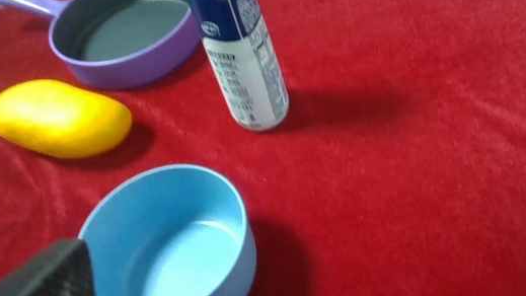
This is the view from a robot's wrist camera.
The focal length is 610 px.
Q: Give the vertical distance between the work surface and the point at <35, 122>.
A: 5.0 cm.
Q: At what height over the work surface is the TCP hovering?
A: 26.5 cm.
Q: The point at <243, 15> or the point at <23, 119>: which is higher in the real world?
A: The point at <243, 15>.
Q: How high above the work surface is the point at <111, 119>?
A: 3.6 cm.
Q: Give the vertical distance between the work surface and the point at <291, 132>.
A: 0.0 cm.
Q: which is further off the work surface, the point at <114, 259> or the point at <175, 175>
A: The point at <175, 175>.
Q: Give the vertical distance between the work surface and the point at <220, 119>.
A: 0.0 cm.
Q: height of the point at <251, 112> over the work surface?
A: 2.6 cm.
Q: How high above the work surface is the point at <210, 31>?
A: 11.2 cm.
